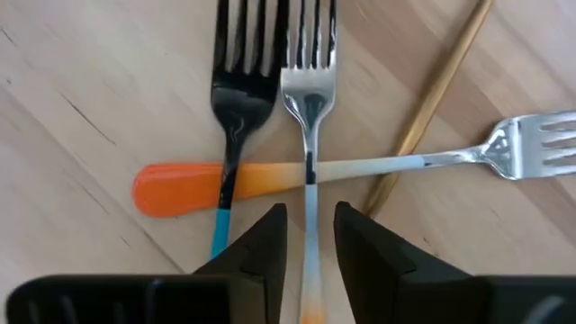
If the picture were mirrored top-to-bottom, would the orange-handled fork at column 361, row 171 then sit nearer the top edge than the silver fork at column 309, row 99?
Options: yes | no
yes
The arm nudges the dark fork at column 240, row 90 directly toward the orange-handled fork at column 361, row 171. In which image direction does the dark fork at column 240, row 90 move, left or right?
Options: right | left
right
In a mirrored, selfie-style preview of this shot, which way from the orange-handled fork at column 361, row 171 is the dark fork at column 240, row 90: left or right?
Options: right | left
right
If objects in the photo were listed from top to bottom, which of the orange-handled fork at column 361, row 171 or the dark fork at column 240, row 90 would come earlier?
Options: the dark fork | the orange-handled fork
the dark fork
